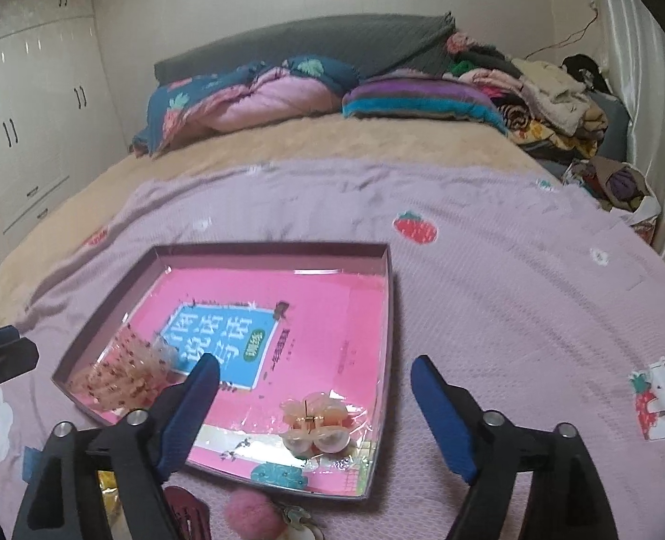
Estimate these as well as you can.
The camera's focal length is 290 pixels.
Using depth, how far is the point at column 102, row 116 from the point at column 136, row 296? It comes to 108.0 inches.
Identify whichever of the point at column 136, row 291 and the point at column 102, row 116 lies farther from the camera. The point at column 102, row 116.
Estimate depth: the point at column 524, row 398. 6.6 inches from the camera.
